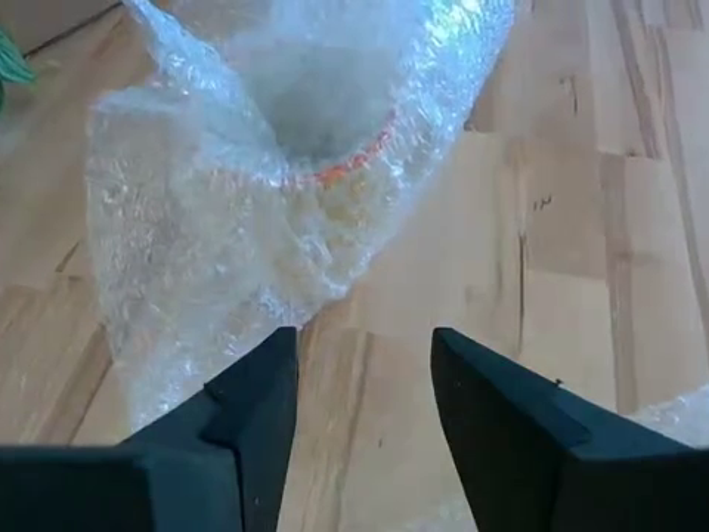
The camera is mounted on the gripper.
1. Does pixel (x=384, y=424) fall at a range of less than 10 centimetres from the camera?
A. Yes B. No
B
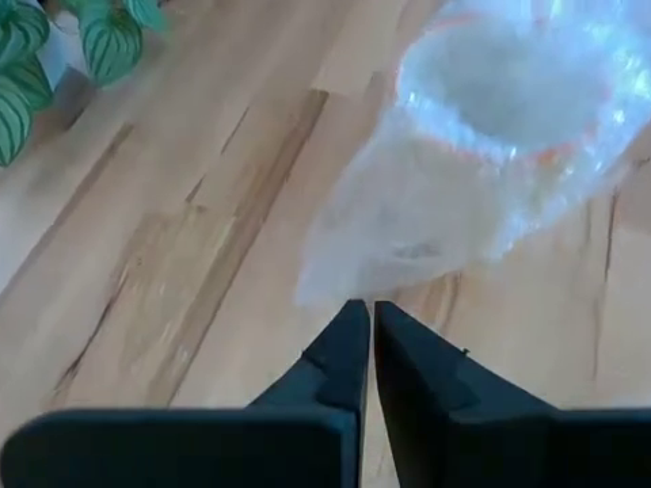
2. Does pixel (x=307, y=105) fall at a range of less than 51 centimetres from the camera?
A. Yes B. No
A
